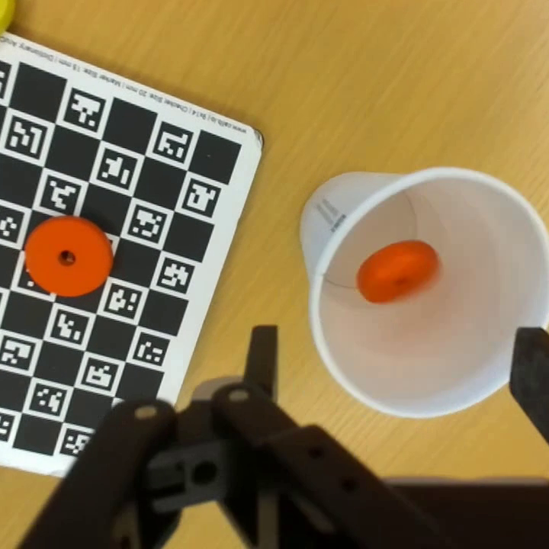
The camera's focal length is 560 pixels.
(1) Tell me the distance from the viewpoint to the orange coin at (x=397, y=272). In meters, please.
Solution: 0.274 meters
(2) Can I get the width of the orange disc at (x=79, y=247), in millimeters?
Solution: 38 millimeters
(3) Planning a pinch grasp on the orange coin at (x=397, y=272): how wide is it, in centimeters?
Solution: 2.7 centimeters
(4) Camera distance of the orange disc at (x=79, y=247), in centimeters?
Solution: 25.1 centimeters
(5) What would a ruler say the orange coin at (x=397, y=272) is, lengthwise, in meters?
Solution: 0.042 meters
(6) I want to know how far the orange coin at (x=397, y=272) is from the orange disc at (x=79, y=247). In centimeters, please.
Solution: 14.9 centimeters
